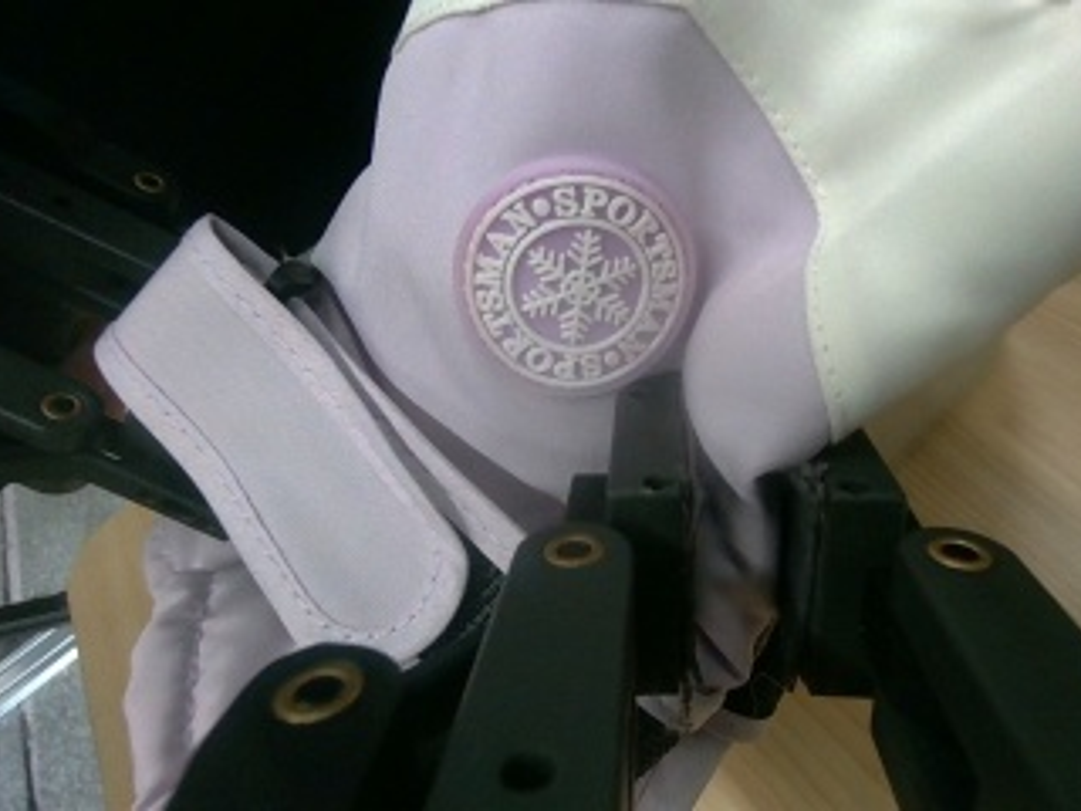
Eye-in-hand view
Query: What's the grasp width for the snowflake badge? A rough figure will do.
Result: 3 cm.
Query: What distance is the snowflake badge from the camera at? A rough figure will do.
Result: 9 cm.
